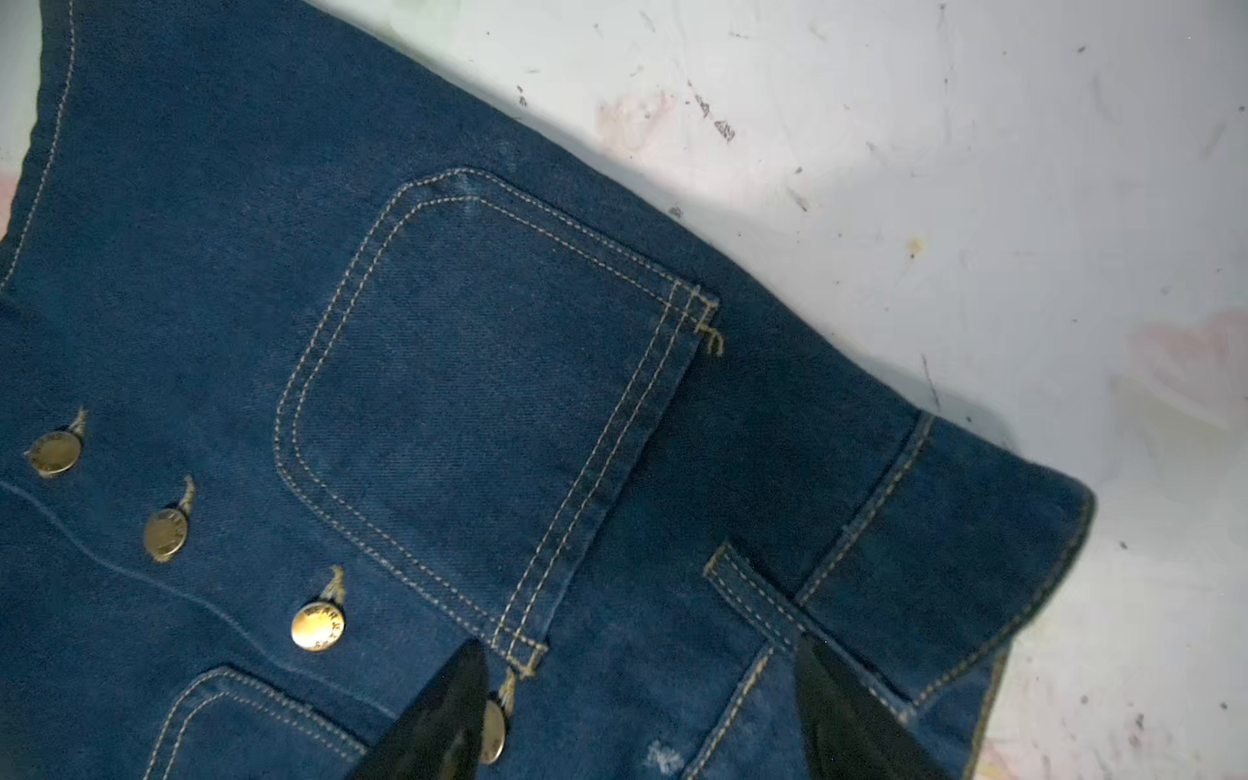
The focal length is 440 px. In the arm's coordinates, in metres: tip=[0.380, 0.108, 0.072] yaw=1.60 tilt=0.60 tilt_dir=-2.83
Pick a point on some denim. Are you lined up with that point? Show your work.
Denim: pixel (348, 310)
Spot straight below the gripper: (657, 590)
Gap right in the image ~ -0.111 m
Gap up in the image ~ 0.087 m
Image right, in the arm's axes = (cos(yaw), sin(yaw)) = (cos(1.60), sin(1.60)) = (-0.029, 1.000)
Image up, in the arm's axes = (-sin(yaw), cos(yaw)) = (-1.000, -0.029)
Move = gap right * image right + gap up * image up = -0.111 * (-0.029, 1.000) + 0.087 * (-1.000, -0.029) = (-0.084, -0.114) m
Target = tip + move = (0.380, 0.108) + (-0.084, -0.114) = (0.296, -0.006) m
Distance to move = sqrt((-0.084)**2 + (-0.114)**2) = 0.142 m
Lined up (within 0.02 m)? 0.142 >= 0.02, so no
